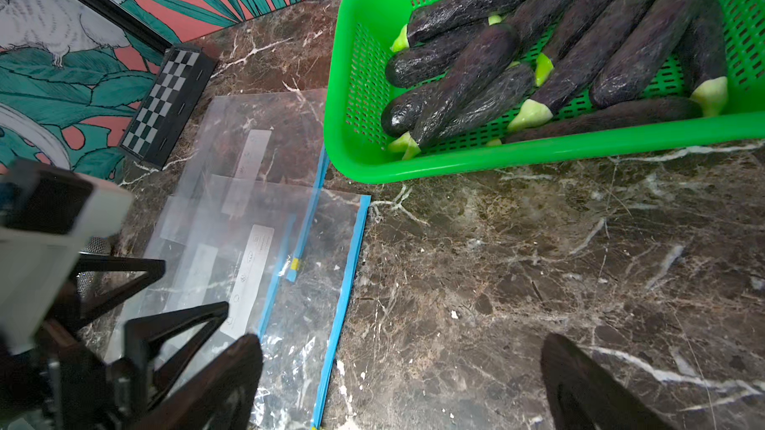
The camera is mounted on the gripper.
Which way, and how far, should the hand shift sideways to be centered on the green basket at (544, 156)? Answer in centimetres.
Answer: right 10.1
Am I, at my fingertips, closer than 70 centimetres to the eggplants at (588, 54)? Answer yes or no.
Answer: Yes
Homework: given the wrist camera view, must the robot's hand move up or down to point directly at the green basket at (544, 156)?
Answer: up
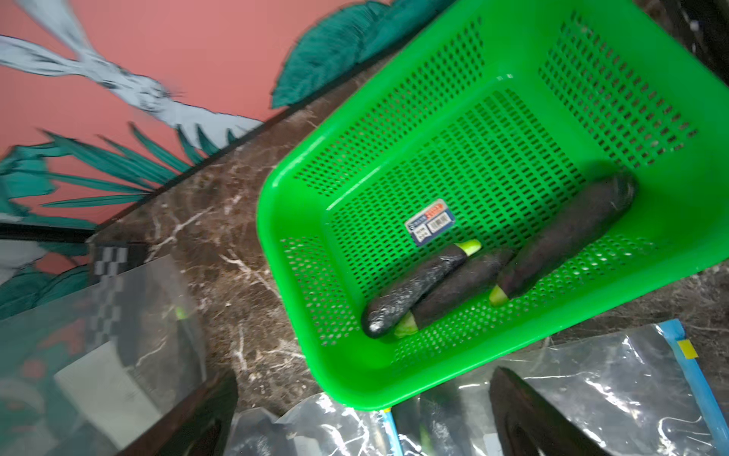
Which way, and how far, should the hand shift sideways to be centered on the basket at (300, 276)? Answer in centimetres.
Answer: left 7.3
